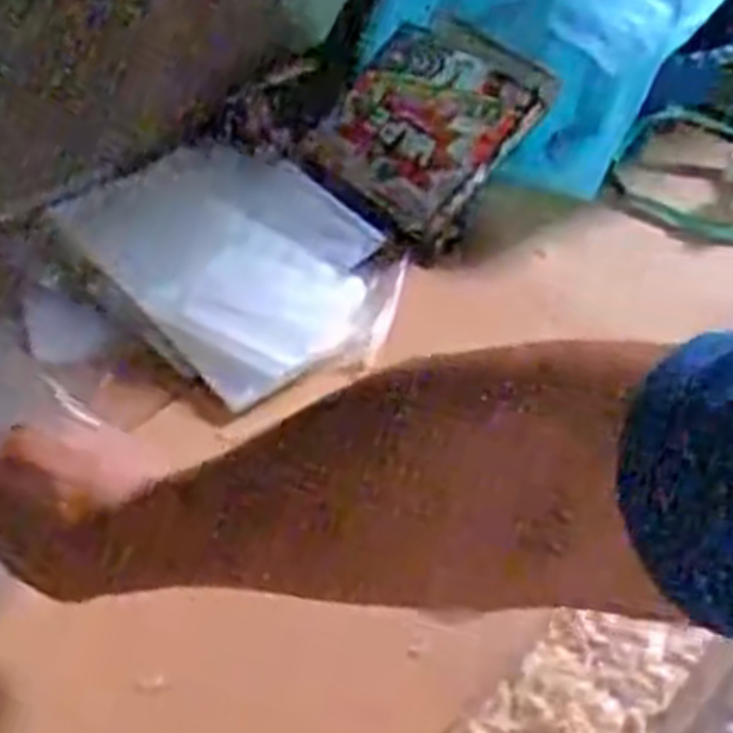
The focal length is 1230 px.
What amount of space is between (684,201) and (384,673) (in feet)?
1.57

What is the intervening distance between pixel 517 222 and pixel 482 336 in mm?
103

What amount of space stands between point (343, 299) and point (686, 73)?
1.141 ft

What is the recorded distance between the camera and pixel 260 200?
879 mm

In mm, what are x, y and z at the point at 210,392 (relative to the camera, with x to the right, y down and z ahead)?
(-99, 16, 785)

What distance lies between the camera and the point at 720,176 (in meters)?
1.01

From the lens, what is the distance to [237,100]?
3.076 feet

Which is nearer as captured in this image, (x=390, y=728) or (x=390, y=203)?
(x=390, y=728)

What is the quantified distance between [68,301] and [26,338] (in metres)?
0.04

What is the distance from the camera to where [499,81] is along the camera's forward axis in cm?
93.5

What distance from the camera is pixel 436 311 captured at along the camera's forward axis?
0.87 metres

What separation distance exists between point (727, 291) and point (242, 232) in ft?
1.18

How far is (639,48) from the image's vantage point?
91.3cm

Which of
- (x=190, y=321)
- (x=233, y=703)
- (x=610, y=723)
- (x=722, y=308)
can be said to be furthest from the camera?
(x=722, y=308)

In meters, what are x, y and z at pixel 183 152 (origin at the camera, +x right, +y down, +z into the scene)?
(-0.133, -0.154, 0.879)

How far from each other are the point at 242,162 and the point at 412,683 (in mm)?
389

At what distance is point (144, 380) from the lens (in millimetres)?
783

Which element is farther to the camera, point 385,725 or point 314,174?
point 314,174

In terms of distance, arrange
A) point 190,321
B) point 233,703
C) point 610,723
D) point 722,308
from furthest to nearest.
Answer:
1. point 722,308
2. point 190,321
3. point 233,703
4. point 610,723

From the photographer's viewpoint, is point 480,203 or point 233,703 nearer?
point 233,703

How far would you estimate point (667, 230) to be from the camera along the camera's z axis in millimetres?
939

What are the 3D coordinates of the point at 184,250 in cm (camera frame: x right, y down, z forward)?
(-12.2, -7.8, 82.5)

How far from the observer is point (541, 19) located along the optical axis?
94.8 cm
